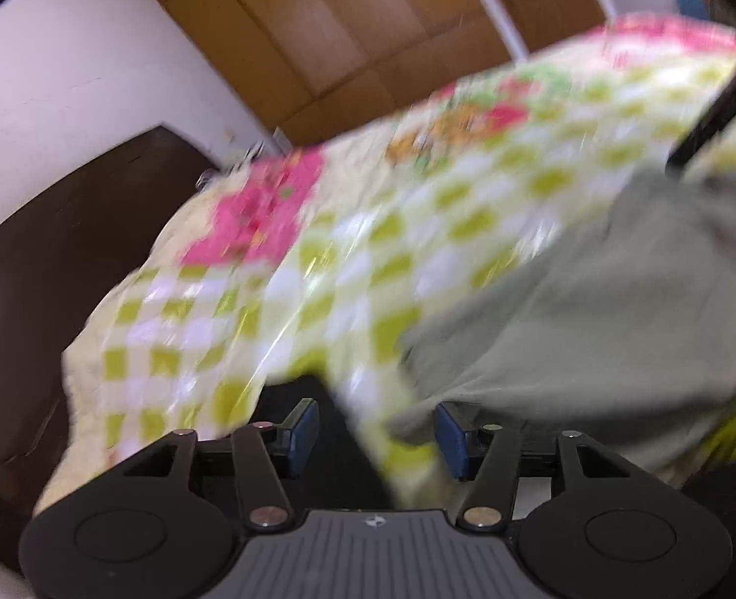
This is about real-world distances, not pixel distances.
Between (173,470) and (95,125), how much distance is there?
1.541 metres

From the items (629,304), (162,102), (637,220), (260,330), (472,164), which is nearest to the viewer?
(629,304)

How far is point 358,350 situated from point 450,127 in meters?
0.612

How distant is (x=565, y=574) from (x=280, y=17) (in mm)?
2536

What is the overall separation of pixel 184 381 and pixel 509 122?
705mm

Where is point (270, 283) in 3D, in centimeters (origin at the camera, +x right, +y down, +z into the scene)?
(-13.7, -2.4, 49.9)

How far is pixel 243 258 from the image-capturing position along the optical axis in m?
0.719

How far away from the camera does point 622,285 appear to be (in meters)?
0.220

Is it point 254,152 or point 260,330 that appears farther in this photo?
point 254,152

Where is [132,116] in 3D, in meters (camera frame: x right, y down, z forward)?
(-1.016, -0.812, 1.193)

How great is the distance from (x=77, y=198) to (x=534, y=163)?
1.130 meters

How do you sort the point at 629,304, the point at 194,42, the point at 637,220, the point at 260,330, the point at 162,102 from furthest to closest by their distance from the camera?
the point at 194,42 > the point at 162,102 > the point at 260,330 > the point at 637,220 > the point at 629,304

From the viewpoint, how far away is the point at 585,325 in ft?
0.728

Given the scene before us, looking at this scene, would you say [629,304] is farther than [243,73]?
No

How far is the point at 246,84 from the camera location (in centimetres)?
201.9

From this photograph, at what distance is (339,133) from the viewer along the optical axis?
220.9 centimetres

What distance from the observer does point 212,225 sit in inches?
32.61

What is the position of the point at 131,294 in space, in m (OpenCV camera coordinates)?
(-0.463, -0.017, 0.609)

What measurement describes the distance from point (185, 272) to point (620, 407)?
0.726m

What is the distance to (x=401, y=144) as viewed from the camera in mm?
834

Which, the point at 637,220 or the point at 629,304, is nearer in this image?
the point at 629,304

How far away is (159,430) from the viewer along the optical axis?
1.431 ft

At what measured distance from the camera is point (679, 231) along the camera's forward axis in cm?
21.9
